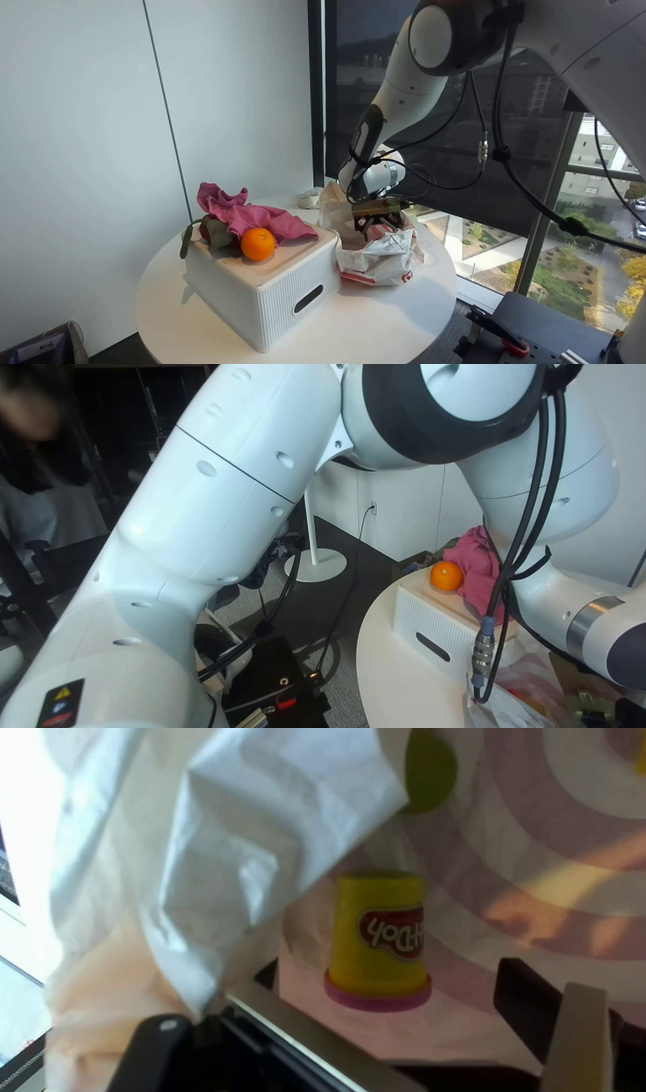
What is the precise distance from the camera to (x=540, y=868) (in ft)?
0.61

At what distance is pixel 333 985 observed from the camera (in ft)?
0.60

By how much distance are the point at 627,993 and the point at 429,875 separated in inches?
4.35

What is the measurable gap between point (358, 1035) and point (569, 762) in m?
0.17

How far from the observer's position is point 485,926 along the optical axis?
0.20 m

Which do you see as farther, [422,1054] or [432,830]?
[422,1054]

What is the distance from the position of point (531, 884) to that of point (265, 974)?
0.13 meters

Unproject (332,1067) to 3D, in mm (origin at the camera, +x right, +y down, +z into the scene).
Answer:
(2, 31, 81)

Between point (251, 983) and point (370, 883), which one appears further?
point (370, 883)

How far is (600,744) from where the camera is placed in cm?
16.5

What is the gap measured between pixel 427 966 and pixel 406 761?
0.335ft

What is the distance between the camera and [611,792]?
0.17 meters

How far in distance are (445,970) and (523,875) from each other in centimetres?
6.0

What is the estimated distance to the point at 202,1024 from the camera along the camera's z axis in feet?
0.37

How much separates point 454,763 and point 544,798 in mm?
41

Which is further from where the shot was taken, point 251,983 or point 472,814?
point 472,814

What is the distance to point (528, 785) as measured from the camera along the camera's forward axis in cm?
17.5

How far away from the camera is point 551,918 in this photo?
0.19 meters

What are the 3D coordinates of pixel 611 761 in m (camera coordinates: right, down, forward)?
(0.115, -0.059, 0.166)

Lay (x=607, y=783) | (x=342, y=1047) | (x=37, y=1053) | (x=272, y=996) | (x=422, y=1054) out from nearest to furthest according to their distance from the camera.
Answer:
(x=342, y=1047)
(x=272, y=996)
(x=607, y=783)
(x=422, y=1054)
(x=37, y=1053)

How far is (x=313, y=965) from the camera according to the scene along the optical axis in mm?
227

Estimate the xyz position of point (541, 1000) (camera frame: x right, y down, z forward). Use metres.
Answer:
(0.071, 0.030, 0.134)

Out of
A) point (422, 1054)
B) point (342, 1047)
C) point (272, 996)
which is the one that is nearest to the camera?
point (342, 1047)
